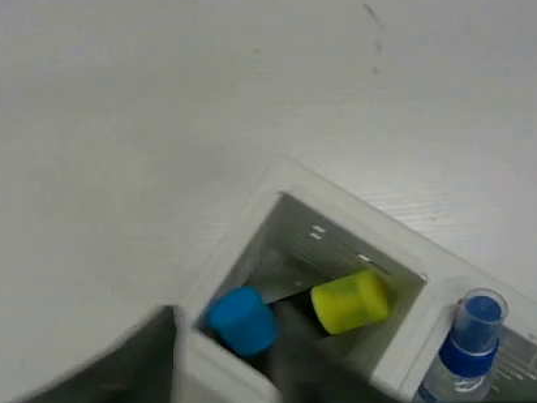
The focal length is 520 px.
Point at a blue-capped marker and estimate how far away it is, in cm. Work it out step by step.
Location: (241, 318)
Endpoints: (223, 296), (264, 351)
Size in the image = sqrt((264 - 223)**2 + (351 - 296)**2) = 69 px
Real size ~ 3.1 cm
Distance = focal length * real size / size in the image = 520 * 3.1 / 69 = 23.4 cm
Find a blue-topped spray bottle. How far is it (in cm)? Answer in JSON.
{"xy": [463, 348], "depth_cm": 21.6}
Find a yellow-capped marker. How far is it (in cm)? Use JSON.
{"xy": [351, 300], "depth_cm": 25.1}
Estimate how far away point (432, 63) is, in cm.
39.1
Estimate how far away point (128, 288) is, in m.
0.351
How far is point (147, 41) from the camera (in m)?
0.397
